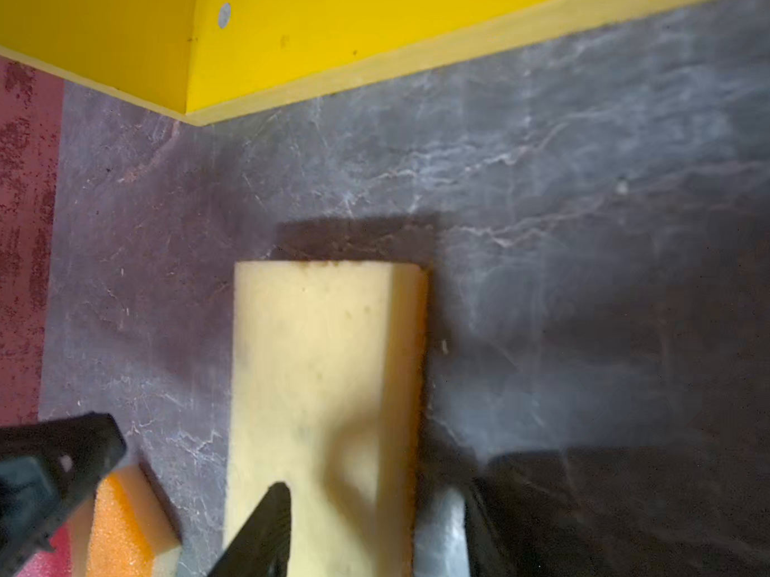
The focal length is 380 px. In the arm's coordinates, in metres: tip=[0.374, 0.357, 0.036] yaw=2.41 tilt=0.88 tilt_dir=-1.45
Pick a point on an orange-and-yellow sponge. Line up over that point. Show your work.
Orange-and-yellow sponge: at (135, 548)
Spot straight below the gripper: (373, 501)
Gap right in the image ≈ -0.160 m
Gap up in the image ≈ -0.069 m
Image right, in the arm's axes = (cos(yaw), sin(yaw)) = (cos(2.41), sin(2.41)) = (-0.744, 0.668)
Image up, in the arm's axes = (-sin(yaw), cos(yaw)) = (-0.668, -0.744)
Move = gap right × image right + gap up × image up = -0.160 × (-0.744, 0.668) + (-0.069) × (-0.668, -0.744) = (0.165, -0.056) m
New position = tip + move = (0.374, 0.357) + (0.165, -0.056) = (0.539, 0.301) m
Length of the move = √(0.165² + (-0.056)²) = 0.174 m
Lined up before moving (within 0.02 m)? 0.174 ≥ 0.02, so no
